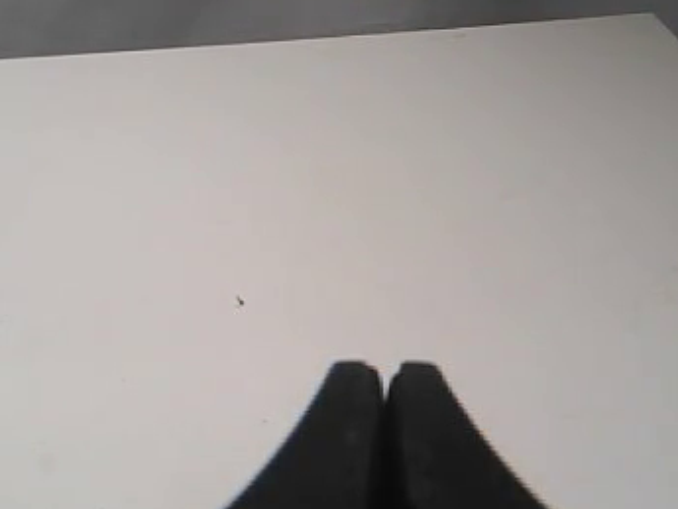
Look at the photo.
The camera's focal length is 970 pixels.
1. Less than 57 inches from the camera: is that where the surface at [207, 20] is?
Yes
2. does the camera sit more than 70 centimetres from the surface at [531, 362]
No
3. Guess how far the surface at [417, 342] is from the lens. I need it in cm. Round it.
40 centimetres
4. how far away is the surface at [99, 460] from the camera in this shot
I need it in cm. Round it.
36 centimetres
